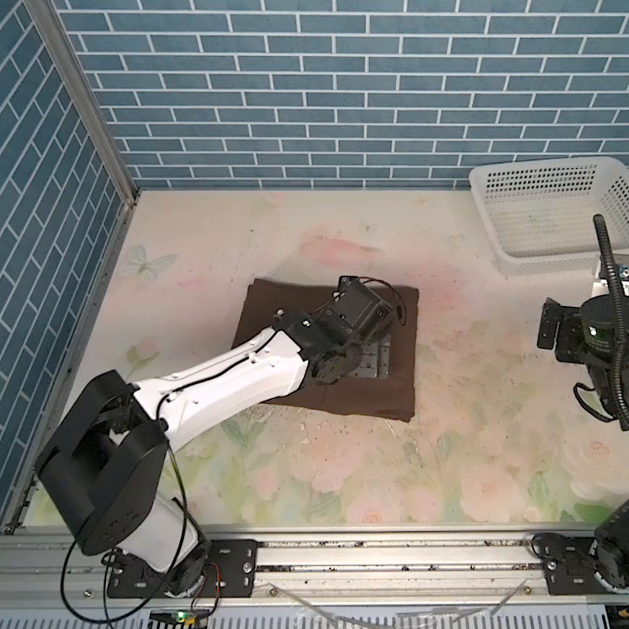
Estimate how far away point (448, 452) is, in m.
0.86
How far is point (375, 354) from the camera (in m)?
0.77
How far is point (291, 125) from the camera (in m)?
1.13
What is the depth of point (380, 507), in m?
0.81
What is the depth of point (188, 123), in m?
1.12
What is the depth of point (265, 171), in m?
1.23
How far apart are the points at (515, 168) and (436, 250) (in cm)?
25.0
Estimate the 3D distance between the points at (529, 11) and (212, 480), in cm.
95.1
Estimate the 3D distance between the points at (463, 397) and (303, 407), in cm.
27.6
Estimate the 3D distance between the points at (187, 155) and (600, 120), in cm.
90.6
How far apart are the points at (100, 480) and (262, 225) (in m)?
0.78
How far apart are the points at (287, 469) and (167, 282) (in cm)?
45.5
